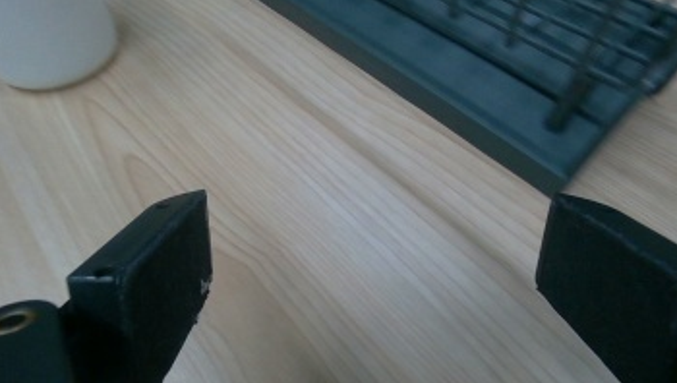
Question: Work out how far pixel 515,211 is from the camera's viewpoint. Roughly is fine. Tell me briefly.
Answer: Somewhere near 0.17 metres.

Question: Report the depth value at the cup at pixel 26,24. Roughly is fine. Tell me briefly.
Answer: Roughly 0.19 metres from the viewpoint.

Question: Next: pixel 221,37 or pixel 428,64, which is closer to the camera? Tell me briefly.
Answer: The nearer one is pixel 428,64.

Question: Estimate how far the basket at pixel 503,60 lies from the cup at pixel 26,24 in the physical scene. Roughly is fine. Tell me briefly.
Answer: Looks like 0.22 metres.

Question: Given the basket at pixel 503,60 and pixel 269,4, return the one closer to the camera. Tell me briefly.
Answer: The nearer one is the basket at pixel 503,60.

Question: Work out how far pixel 219,250 is from the camera's viewpoint. Roughly is fine. Tell me briefly.
Answer: Approximately 0.16 metres.

Question: Judge whether pixel 138,254 lies more than 0.03 metres away from the camera.
Answer: yes

Question: What's the spatial distance between pixel 269,4 and pixel 515,211? Roughly is fine. Tell me briefly.
Answer: About 0.19 metres.

